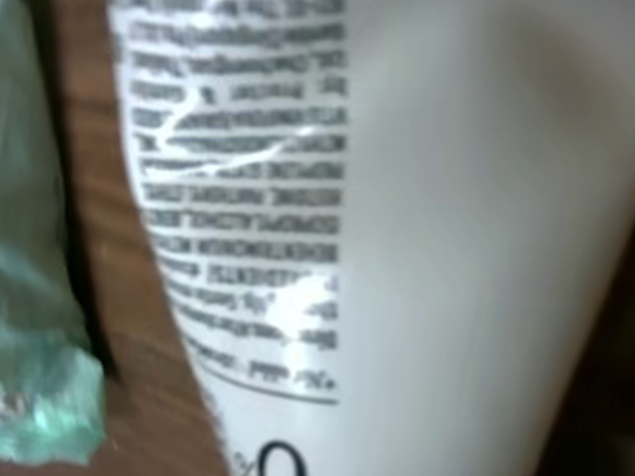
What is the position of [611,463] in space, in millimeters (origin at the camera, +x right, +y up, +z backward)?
(45, -35, -90)

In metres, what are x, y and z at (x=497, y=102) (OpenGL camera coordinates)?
(0.014, 0.010, -0.046)

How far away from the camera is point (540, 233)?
0.161 feet

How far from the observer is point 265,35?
4.8cm

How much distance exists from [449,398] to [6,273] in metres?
0.126

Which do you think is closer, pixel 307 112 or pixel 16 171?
pixel 307 112

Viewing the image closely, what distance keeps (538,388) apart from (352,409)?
0.055ft

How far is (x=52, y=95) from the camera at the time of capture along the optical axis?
148mm

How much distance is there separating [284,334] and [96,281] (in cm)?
12.4

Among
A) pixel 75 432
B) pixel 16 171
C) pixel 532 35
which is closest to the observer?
pixel 532 35

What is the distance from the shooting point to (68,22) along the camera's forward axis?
136 millimetres

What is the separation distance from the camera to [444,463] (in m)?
0.052

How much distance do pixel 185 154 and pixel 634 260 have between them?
2.33 inches

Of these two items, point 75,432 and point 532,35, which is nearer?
point 532,35

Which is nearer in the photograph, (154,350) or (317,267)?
(317,267)

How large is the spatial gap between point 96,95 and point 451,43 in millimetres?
109

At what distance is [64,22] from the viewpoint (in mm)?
136

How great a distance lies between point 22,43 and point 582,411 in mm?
127

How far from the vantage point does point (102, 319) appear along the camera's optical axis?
0.171 metres

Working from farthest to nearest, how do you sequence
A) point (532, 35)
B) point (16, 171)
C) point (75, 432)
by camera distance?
point (75, 432) → point (16, 171) → point (532, 35)

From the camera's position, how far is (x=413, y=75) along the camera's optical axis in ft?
0.152

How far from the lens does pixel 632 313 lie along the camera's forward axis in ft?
0.265

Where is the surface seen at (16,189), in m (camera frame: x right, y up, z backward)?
(-0.065, 0.010, -0.144)
